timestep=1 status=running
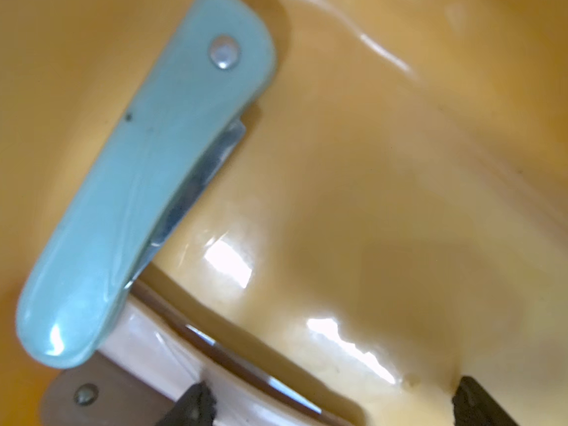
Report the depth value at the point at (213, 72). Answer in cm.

~7.5 cm

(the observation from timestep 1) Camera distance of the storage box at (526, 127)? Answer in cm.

~7.3 cm

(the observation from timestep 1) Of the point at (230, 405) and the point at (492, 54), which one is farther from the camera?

the point at (230, 405)

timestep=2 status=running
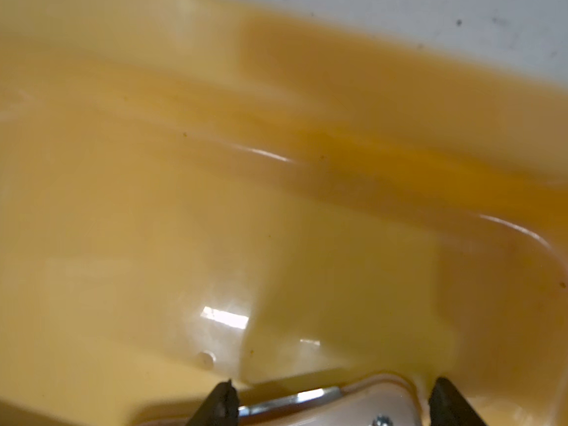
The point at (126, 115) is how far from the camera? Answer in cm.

~9.8 cm

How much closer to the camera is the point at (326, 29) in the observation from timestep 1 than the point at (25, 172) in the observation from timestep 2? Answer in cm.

3.2 cm

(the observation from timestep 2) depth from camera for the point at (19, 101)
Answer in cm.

~10.4 cm

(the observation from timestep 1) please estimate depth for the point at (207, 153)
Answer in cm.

~8.3 cm

